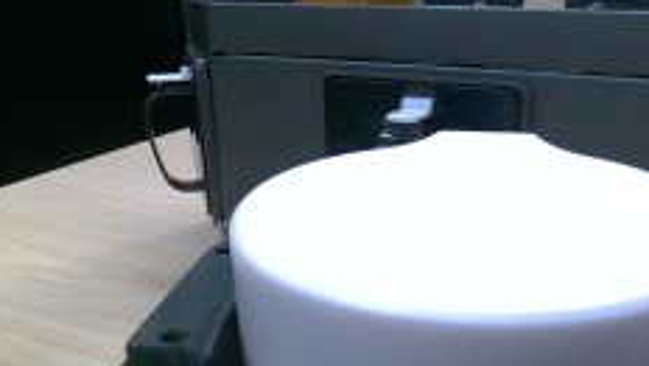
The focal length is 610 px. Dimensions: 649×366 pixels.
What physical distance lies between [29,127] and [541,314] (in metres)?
1.606

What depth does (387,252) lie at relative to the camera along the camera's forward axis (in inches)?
2.64

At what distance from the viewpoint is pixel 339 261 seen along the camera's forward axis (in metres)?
0.066

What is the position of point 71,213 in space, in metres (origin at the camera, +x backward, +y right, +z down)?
(-0.512, -0.199, 0.026)

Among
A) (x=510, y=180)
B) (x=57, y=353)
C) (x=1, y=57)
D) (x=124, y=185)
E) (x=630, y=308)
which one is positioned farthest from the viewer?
(x=1, y=57)

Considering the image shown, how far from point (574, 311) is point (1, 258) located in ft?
1.469

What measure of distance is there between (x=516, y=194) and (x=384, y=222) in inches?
0.75

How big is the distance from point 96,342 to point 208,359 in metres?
0.281

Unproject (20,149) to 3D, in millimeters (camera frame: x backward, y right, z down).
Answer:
(-1488, -681, -72)

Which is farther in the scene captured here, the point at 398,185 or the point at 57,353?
the point at 57,353

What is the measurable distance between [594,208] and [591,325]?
2.3 centimetres

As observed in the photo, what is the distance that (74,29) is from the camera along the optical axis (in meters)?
1.573

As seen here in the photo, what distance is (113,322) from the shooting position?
34.6cm

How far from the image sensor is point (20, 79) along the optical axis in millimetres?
1478

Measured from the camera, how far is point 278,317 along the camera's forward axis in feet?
0.222

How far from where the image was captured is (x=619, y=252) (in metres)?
0.064

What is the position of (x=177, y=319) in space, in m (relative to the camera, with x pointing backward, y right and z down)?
(-0.080, -0.019, 0.018)

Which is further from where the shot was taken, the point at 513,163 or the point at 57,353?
the point at 57,353

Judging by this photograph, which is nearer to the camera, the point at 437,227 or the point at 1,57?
the point at 437,227

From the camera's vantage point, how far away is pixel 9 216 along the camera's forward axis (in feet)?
1.674

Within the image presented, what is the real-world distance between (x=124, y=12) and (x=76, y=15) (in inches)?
5.35

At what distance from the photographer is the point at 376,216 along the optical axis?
76mm

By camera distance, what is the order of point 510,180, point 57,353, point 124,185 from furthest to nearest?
point 124,185
point 57,353
point 510,180
